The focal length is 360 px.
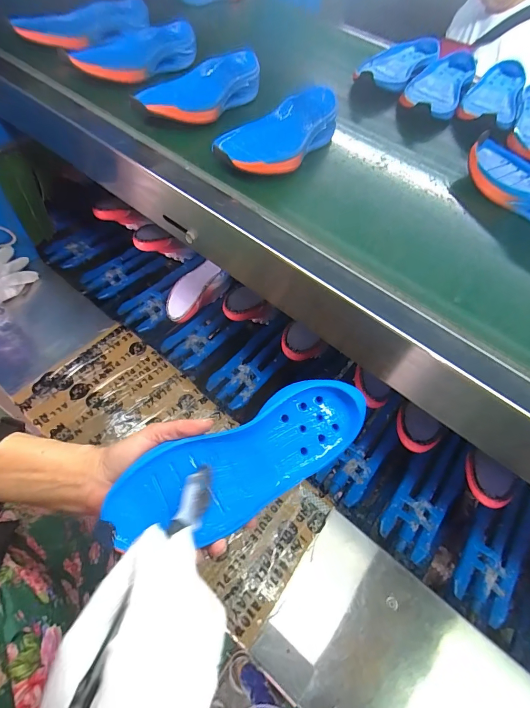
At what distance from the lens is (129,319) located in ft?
2.71

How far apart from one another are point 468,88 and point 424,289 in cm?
48.3

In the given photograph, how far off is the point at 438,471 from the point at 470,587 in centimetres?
18.6

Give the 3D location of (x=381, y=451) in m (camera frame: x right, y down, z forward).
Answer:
(0.232, 0.195, 0.719)

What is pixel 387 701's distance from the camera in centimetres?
48.3

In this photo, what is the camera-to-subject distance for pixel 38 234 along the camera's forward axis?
861 millimetres

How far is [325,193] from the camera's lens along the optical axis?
47.2 cm

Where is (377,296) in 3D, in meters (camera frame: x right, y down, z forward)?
(0.114, -0.058, 0.365)

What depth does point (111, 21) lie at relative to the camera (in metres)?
0.59

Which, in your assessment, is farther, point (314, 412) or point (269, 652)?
point (269, 652)

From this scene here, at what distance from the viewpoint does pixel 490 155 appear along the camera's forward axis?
507 mm

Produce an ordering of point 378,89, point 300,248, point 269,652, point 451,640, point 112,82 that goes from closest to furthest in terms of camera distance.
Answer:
1. point 300,248
2. point 269,652
3. point 112,82
4. point 378,89
5. point 451,640

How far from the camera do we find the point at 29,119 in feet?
1.75

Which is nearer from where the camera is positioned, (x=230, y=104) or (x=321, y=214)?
(x=321, y=214)

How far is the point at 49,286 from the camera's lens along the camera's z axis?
32.12 inches

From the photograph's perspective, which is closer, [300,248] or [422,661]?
[300,248]

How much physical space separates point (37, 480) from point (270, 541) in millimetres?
383

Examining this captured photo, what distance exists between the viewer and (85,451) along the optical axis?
1.073ft

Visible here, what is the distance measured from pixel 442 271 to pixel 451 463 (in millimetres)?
454

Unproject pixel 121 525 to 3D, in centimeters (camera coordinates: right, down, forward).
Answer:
(-11.8, 14.1, 29.6)

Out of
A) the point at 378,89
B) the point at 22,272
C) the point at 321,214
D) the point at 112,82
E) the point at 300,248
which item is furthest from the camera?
the point at 22,272

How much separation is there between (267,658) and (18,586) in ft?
1.14

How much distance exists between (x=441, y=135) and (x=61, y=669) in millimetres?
764
